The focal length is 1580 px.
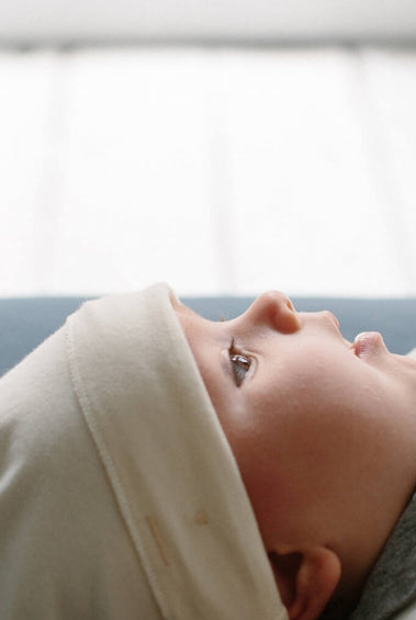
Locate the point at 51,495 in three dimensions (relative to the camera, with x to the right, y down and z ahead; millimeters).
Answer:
(-85, 101, 857)

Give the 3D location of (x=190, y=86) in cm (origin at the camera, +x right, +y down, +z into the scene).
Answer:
(-3, -35, 245)

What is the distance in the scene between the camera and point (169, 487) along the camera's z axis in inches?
33.7

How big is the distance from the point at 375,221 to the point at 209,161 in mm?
288

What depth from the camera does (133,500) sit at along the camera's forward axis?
856 mm

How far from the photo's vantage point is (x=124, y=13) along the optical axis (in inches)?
103

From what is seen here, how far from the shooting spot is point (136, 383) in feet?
2.86

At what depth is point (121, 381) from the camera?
88 cm

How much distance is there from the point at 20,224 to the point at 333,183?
1.38ft

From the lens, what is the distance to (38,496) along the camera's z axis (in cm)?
86

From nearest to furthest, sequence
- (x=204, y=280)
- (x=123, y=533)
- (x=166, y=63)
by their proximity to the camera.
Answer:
(x=123, y=533) → (x=204, y=280) → (x=166, y=63)

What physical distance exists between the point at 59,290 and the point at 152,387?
0.98m

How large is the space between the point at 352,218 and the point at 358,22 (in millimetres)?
697

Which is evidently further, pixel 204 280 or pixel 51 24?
pixel 51 24

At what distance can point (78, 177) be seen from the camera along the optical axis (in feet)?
7.00

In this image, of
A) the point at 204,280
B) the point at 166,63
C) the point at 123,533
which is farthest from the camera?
the point at 166,63

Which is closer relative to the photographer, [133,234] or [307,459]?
[307,459]

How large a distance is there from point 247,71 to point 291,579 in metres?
1.67

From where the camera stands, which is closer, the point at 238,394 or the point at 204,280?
the point at 238,394

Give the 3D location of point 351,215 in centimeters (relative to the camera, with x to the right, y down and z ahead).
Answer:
(18, -12, 203)

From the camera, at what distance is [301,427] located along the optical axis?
0.89 metres

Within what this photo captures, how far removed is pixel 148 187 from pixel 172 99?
0.33 m

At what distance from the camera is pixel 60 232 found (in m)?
1.99
